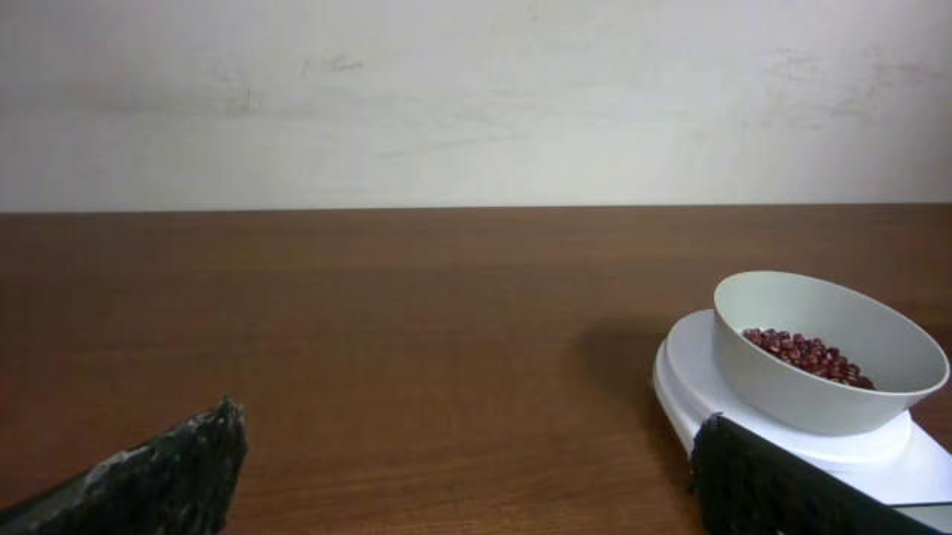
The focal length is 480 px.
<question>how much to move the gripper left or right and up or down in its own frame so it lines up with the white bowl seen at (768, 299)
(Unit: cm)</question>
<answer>21.0 cm right, then 10.1 cm down</answer>
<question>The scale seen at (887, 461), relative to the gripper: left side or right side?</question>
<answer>right</answer>
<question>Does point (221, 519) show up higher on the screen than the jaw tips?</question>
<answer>no</answer>
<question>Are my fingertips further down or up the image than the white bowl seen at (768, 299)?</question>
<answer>down</answer>
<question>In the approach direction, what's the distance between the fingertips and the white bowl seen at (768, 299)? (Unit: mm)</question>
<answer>230 mm</answer>
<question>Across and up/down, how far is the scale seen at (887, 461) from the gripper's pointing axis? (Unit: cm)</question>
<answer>24.1 cm right, then 15.3 cm down</answer>
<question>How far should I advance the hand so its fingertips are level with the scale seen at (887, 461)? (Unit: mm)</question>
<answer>131 mm</answer>
